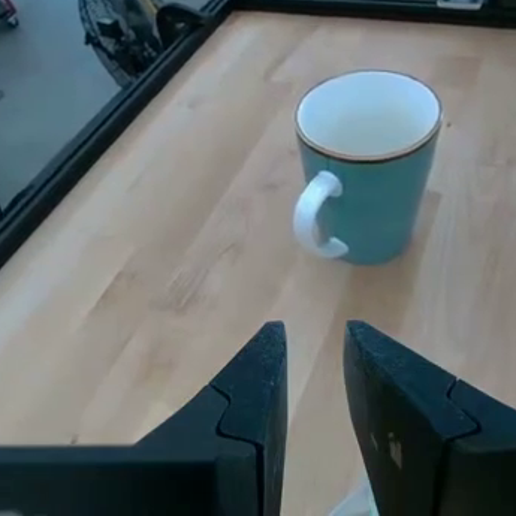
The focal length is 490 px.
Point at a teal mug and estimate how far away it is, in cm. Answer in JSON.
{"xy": [370, 112], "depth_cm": 31.3}
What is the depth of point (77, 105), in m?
2.326
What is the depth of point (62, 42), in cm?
278.3
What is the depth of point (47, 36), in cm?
285.6
